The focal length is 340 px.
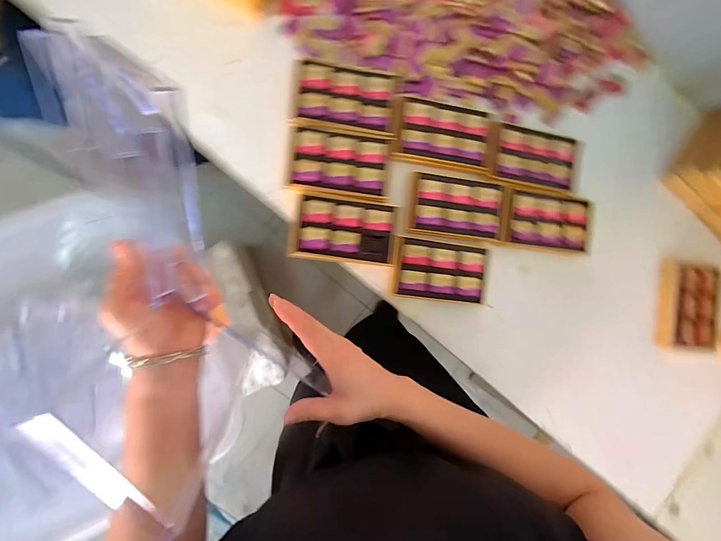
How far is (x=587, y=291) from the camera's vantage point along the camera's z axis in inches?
25.88

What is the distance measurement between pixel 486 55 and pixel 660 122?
43.4cm

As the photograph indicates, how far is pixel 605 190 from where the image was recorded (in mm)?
810

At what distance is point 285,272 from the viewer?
138.3 cm

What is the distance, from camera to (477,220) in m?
0.587

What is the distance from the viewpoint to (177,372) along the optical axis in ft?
0.988

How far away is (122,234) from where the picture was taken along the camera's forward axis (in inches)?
35.38

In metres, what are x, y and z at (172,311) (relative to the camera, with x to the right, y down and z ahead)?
(-0.164, 0.036, 0.295)

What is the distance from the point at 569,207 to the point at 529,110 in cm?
19.6

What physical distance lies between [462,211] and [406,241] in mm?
112

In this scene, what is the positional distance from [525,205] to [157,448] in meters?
0.621

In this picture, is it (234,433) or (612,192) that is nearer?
(234,433)

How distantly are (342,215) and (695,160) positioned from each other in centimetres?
68.5

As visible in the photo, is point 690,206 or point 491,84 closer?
point 491,84

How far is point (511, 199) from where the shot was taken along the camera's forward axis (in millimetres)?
597

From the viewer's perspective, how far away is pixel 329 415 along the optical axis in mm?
309

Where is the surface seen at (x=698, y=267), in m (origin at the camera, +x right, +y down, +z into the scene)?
(0.716, -0.006, 0.714)

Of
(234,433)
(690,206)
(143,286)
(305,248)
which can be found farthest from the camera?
(690,206)

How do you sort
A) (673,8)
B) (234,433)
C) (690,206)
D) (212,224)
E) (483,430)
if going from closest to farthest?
(483,430)
(234,433)
(690,206)
(673,8)
(212,224)

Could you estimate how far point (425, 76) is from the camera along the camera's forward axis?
59.2 centimetres

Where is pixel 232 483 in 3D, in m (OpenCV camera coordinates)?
(-0.508, 0.846, 1.340)

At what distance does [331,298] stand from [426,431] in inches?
42.75

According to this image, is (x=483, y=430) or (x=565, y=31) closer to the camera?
(x=483, y=430)
